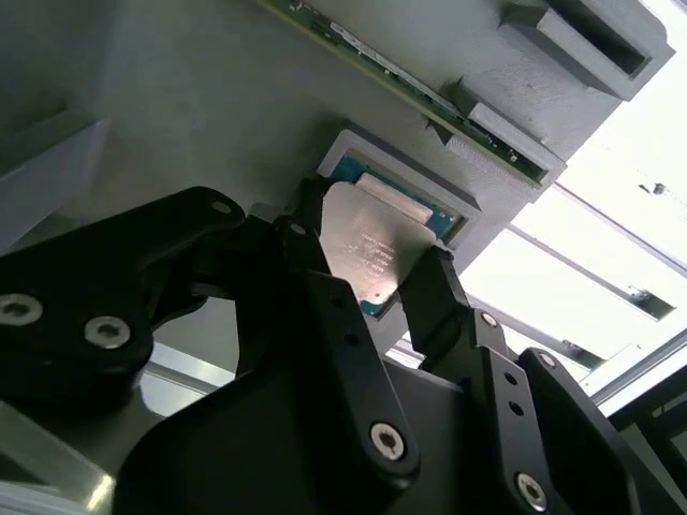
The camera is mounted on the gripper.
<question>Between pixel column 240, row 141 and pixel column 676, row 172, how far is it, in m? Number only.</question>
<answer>0.162</answer>
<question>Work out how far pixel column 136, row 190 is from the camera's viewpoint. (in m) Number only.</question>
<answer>0.156</answer>
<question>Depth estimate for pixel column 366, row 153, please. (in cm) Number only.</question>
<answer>13.7</answer>
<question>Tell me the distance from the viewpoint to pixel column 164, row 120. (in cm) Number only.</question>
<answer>14.2</answer>
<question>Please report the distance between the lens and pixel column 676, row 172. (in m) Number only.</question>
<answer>0.159</answer>
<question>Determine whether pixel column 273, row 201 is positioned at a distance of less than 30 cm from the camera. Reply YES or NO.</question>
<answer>YES</answer>
